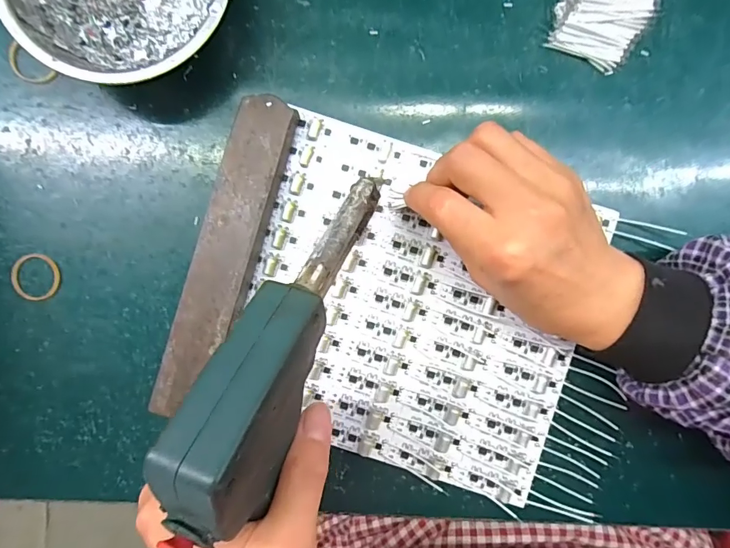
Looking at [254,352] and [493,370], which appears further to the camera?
[493,370]

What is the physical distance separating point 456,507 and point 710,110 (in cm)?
30.1

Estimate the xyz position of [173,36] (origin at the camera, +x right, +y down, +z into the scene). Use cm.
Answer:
(-11.5, -14.2, 25.4)

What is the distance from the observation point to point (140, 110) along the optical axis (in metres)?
0.27

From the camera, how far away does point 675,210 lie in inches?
10.62

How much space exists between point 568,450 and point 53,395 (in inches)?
13.10

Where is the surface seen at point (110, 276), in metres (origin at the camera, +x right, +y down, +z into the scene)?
(-0.162, 0.002, 0.272)

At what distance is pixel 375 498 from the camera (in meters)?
0.28

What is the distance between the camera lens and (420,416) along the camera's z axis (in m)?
0.27

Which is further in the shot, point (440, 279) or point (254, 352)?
point (440, 279)

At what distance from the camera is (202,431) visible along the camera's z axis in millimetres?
133

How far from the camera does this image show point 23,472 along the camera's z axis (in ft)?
0.90

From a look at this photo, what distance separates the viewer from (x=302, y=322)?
0.529 feet

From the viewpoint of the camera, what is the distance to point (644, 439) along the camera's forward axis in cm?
27.2

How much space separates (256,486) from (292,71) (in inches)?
9.23

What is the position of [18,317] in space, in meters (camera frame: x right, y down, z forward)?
(-0.219, 0.028, 0.269)

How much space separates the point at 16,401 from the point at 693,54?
1.596ft

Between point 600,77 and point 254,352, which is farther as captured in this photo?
point 600,77

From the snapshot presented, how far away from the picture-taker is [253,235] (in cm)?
25.3

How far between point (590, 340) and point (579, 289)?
34 millimetres

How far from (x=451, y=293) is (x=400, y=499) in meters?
0.14
